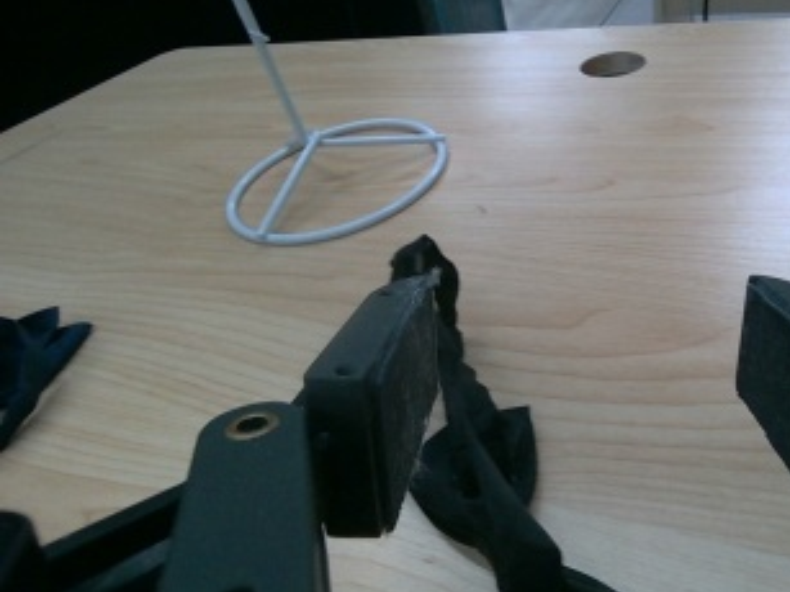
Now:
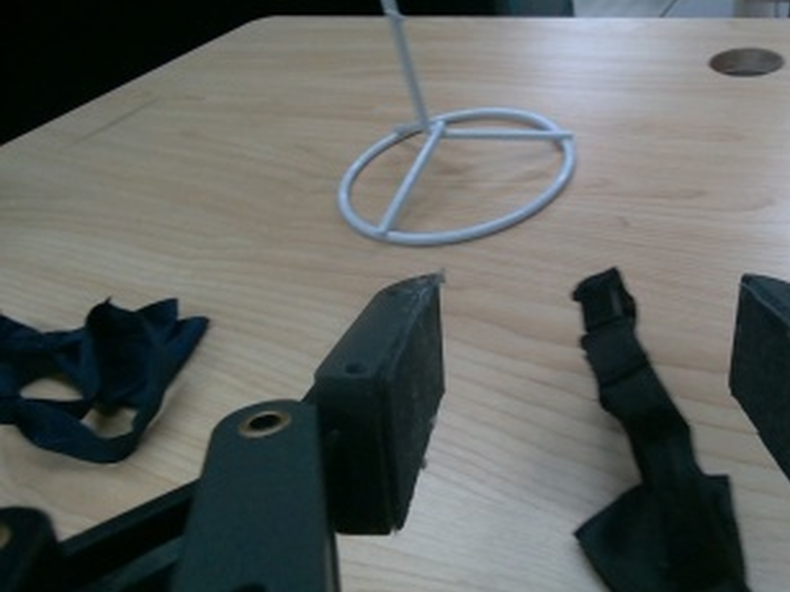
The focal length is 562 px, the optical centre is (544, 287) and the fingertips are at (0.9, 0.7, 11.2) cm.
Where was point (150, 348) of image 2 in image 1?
[25, 354]
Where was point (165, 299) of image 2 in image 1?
[46, 309]
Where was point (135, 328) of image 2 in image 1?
[12, 336]
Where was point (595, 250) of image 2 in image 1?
[454, 236]
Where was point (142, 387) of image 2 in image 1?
[16, 389]
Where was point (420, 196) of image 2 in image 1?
[302, 201]
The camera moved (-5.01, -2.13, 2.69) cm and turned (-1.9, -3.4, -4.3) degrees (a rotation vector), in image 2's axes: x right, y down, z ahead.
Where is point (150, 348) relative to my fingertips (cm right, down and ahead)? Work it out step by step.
In image 1: (25, 354)
Lens distortion: small
Without the rotation = (25, 354) rotated by (1.9, 3.4, 4.3) degrees = (82, 296)
Parallax in x = 82 - 150 = -68 px
Pixels from centre = 82 - 544 = -462 px
Depth = (focal length * move right - pixels from centre * move ahead) / parallax = (562 * (-5.01) - (-462) * 2.69) / (-68) = (-2815.62 - (-1242.78)) / (-68) = -1572.84 / (-68) = 23.1 cm
Right of the camera ≈ -16.3 cm
Down from the camera ≈ 2.6 cm
Offset = (right, down, depth) - fingertips = (-16.3, 2.6, 23.1) - (0.9, 0.7, 11.2) = (-17.2, 1.9, 11.9) cm
Would the fingertips close on that exact spot? no
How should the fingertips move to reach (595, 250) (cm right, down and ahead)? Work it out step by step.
In image 1: (454, 236)
Lens distortion: small
Without the rotation = (454, 236) rotated by (1.9, 3.4, 4.3) degrees = (492, 212)
Parallax in x = 492 - 595 = -103 px
Pixels from centre = 492 - 544 = -52 px
Depth = (focal length * move right - pixels from centre * move ahead) / parallax = (562 * (-5.01) - (-52) * 2.69) / (-103) = (-2815.62 - (-139.88)) / (-103) = -2675.74 / (-103) = 26.0 cm
Right of the camera = (x - centre x) * depth / focal length = (595 - 544) * 26.0 / 562 = 2.4 cm
Down from the camera = (y - centre y) * depth / focal length = (250 - 287) * 26.0 / 562 = -1.7 cm
Offset = (right, down, depth) - fingertips = (2.4, -1.7, 26.0) - (0.9, 0.7, 11.2) = (1.5, -2.4, 14.8) cm
Would the fingertips close on that exact spot? no
